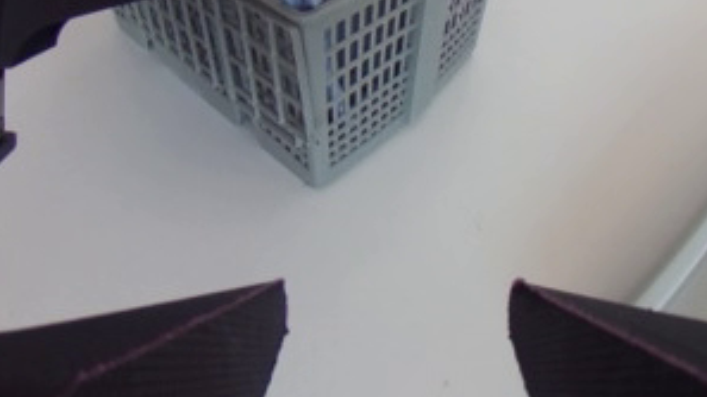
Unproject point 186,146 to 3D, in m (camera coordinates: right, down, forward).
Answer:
(-0.094, -0.028, 0.295)

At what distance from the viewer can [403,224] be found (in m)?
0.268

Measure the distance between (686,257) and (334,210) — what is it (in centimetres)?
17.2

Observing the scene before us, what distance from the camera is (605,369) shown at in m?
0.073

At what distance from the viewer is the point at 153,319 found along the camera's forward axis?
7.9cm

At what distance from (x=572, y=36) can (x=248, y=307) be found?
12.74 inches

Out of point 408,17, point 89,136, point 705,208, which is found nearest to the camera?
point 408,17

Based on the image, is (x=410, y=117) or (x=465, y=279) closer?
(x=465, y=279)

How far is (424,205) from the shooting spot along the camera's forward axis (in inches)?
10.79

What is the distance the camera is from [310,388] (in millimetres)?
228

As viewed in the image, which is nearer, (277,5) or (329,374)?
(277,5)

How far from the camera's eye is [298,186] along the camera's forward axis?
0.281 meters

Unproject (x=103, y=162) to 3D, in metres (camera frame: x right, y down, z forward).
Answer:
(-0.145, -0.018, 0.290)

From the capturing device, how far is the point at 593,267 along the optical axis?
25.3 centimetres

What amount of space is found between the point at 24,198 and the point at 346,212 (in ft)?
0.625

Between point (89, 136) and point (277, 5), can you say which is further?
point (89, 136)

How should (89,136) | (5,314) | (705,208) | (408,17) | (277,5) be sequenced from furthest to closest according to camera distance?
(89,136) → (705,208) → (5,314) → (408,17) → (277,5)

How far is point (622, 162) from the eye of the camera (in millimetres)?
286

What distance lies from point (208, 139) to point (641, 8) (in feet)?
1.093

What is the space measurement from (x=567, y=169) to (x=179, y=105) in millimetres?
228

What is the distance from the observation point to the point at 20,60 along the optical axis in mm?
143

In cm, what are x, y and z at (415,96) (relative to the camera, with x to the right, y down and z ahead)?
(3.1, -5.2, 27.2)

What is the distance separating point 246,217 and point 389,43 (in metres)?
0.113
